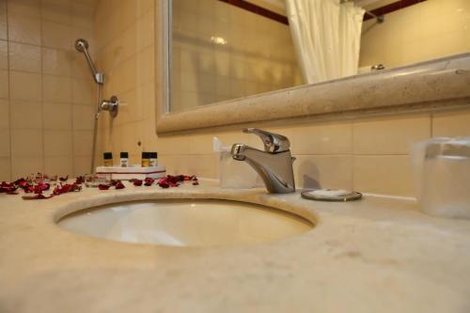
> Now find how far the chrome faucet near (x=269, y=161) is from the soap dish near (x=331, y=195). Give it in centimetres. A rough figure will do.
Best guess: 13 centimetres.
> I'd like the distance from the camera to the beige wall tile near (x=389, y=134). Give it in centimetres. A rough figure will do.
66 centimetres from the camera.
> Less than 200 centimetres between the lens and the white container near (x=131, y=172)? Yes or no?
Yes
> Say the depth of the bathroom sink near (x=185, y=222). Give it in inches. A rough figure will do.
It's 29 inches away.
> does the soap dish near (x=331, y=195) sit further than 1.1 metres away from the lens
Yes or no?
No
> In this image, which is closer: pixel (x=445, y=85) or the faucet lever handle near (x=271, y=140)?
Pixel (x=445, y=85) sits closer.
